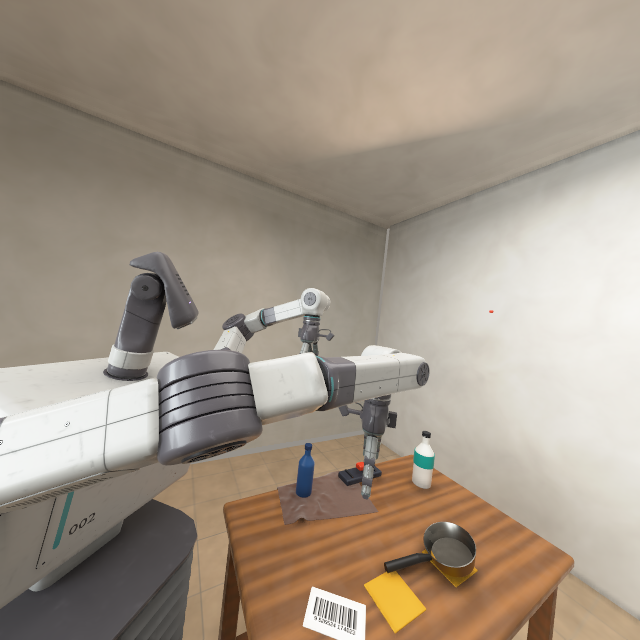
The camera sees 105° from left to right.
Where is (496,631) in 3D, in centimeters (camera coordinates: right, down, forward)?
(39.3, 69.4, 54.3)

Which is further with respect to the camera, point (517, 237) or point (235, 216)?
point (235, 216)

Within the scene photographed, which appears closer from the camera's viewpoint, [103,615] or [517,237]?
[103,615]

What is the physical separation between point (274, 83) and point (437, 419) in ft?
9.307

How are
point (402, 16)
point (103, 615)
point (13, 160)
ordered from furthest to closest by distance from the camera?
point (13, 160) → point (402, 16) → point (103, 615)

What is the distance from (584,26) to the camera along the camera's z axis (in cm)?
99.6

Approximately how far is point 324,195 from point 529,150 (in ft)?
5.423

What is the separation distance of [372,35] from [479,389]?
2.356 m

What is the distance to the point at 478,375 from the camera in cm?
204.9

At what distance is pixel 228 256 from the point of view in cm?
228.6

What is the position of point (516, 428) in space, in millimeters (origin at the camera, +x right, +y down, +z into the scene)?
(1444, 797, 1790)

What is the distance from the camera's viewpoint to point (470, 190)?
2.191 m

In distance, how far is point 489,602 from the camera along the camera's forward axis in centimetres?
60.1

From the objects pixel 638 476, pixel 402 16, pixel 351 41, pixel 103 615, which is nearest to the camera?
pixel 103 615

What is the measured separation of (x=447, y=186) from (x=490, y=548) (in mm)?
2442

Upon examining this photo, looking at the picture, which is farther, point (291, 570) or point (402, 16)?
point (402, 16)

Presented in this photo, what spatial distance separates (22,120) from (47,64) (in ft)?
1.509

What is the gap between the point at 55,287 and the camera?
1.730m

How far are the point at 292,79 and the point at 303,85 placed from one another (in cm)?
6.6

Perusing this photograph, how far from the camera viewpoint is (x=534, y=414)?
5.608 feet

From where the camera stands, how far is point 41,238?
5.525ft

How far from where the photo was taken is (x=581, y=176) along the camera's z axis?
161.9 cm

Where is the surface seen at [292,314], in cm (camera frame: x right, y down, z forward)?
(-10.4, -2.1, 92.2)
